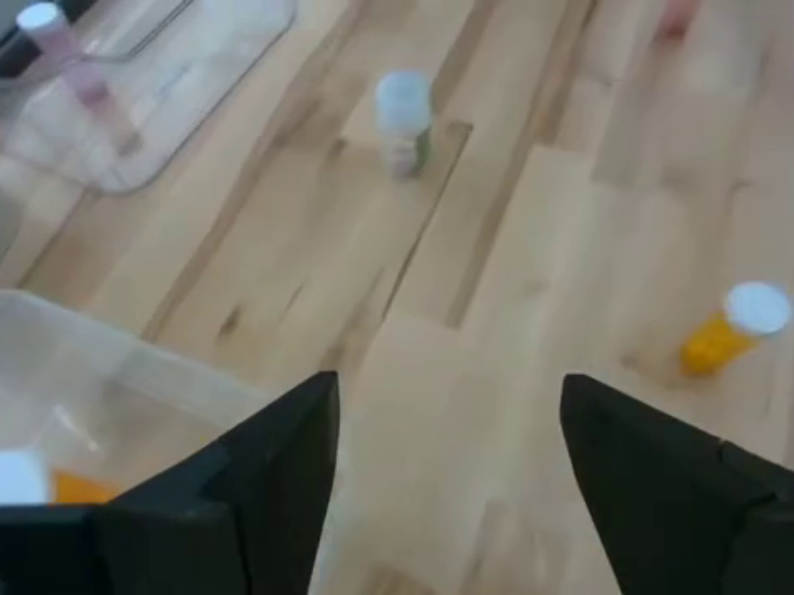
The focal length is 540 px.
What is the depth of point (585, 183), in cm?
35.3
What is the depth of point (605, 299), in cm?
31.5
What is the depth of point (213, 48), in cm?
43.0
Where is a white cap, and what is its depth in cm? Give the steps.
Location: (758, 307)
Opposite edges: (725, 309), (791, 309)
Size in the image = 791 − 725 = 66 px
Actual size ≈ 2.8 cm
Depth = focal length × actual size ÷ size in the image = 540 × 2.8 ÷ 66 = 22.9 cm
